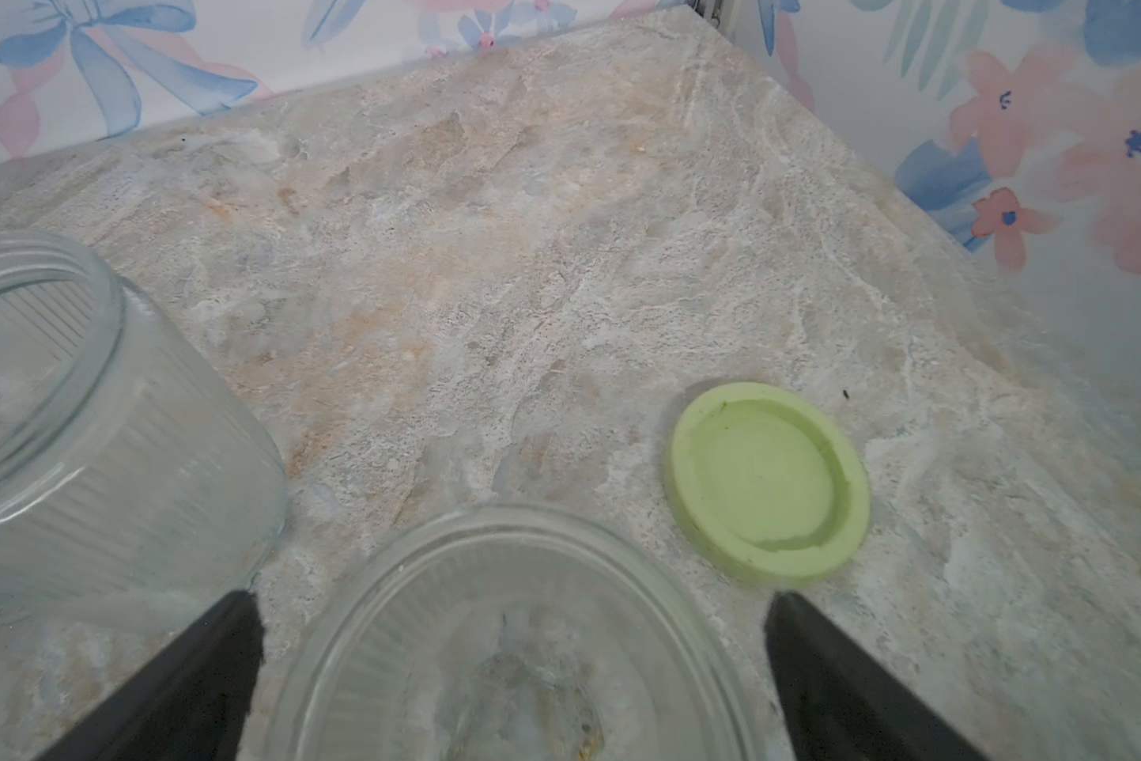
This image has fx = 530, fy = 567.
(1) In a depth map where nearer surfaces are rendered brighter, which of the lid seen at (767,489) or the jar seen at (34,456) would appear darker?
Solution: The lid
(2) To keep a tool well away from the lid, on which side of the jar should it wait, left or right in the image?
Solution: Left
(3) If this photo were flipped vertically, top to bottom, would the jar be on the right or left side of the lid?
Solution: Left
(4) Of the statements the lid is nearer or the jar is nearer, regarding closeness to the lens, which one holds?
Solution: The jar is nearer
